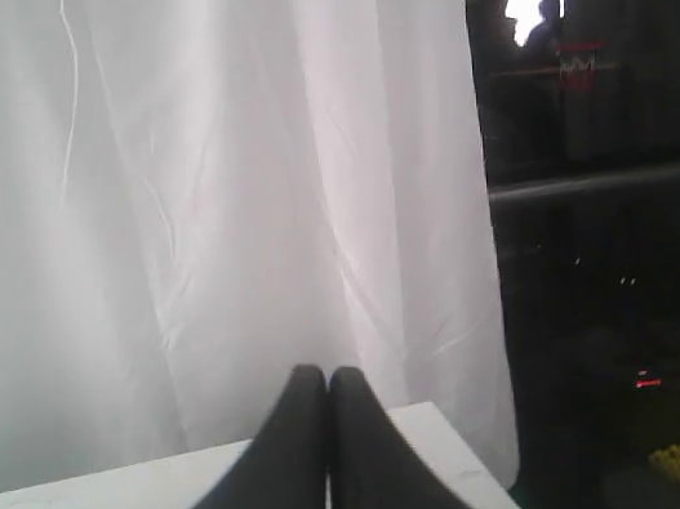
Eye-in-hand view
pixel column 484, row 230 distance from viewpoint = 80 cm.
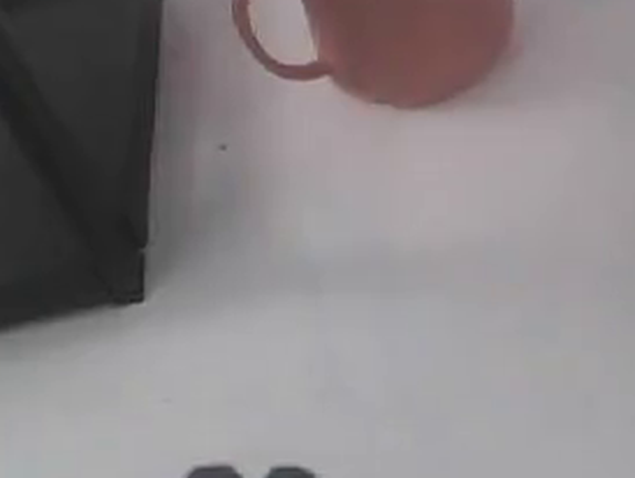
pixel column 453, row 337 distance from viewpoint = 44 cm.
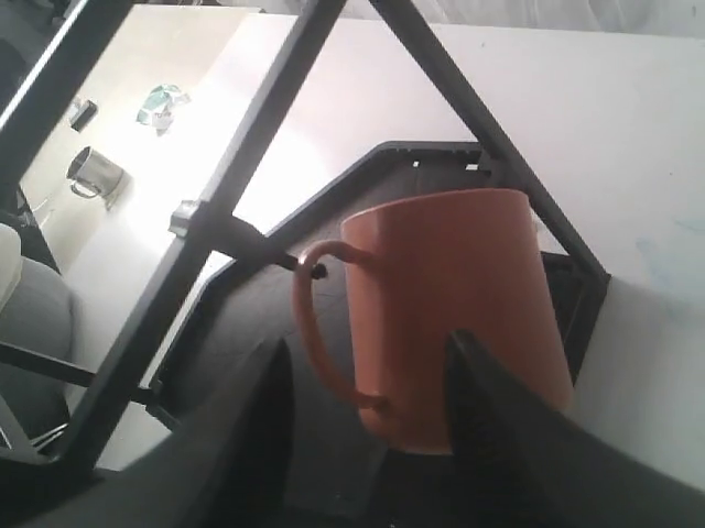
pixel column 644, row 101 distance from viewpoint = 51 cm.
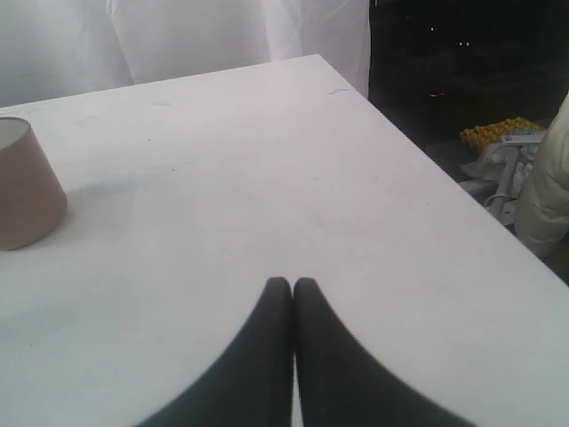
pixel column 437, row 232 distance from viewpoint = 40 cm.
